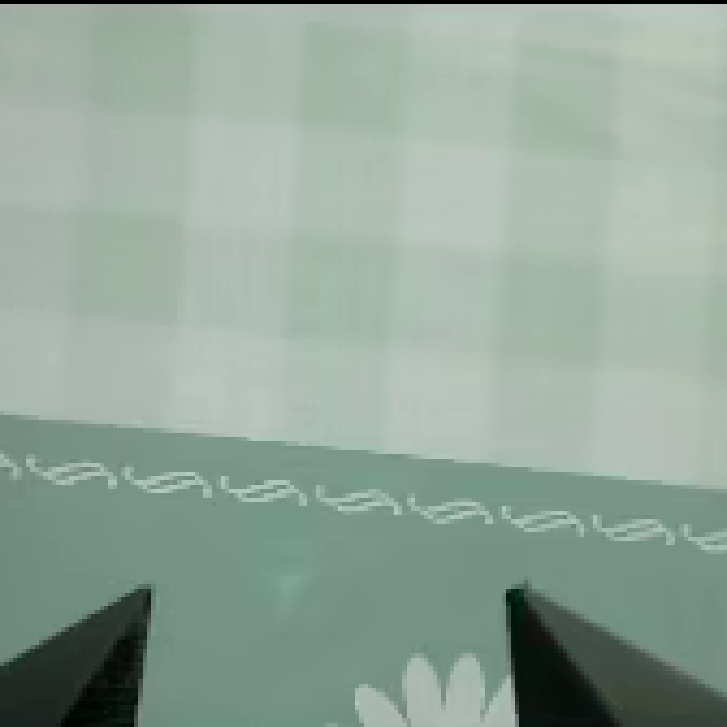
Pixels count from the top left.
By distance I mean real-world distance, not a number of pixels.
distance the spot at pixel (110, 344) and the spot at pixel (106, 274)
Reply in plain English.
=> Best guess: 0.026 m.
How far is the spot at pixel (106, 274) from me, looking through this camera? Reply in plain English.
=> 0.366 m from the camera.
depth from camera for the spot at pixel (357, 677)
Reply in plain English.
=> Somewhere near 0.364 m.
What's the distance to the spot at pixel (36, 84) from the camera position? Reply in plain English.
=> It's roughly 0.368 m from the lens.
Work out how far the spot at pixel (352, 348) is from the camera's viewpoint. Reply in plain English.
=> Maybe 0.373 m.
Is the spot at pixel (110, 344) more than 0.6 m from where the picture was taken? Answer yes or no.
=> no
Please tell me the depth of the spot at pixel (447, 413) as seen from the camera. Reply in plain English.
=> Maybe 0.375 m.
